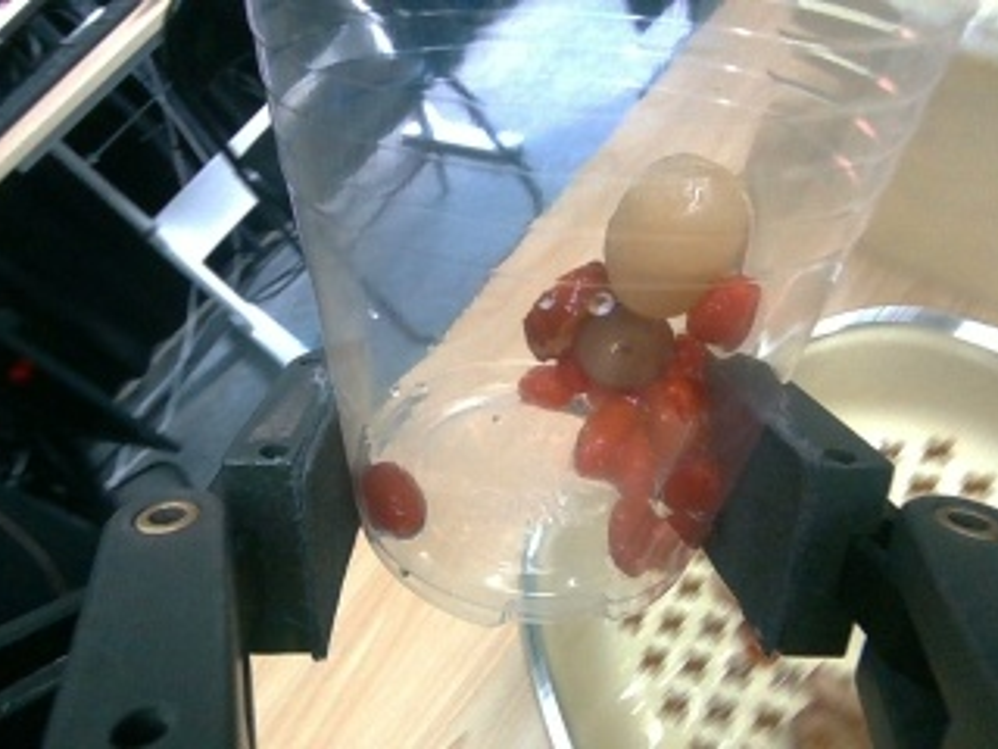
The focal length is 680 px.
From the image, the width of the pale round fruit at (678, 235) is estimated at 0.015 meters.
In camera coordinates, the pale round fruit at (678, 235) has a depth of 0.062 meters.
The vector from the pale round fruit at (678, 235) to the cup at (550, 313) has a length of 0.014 meters.
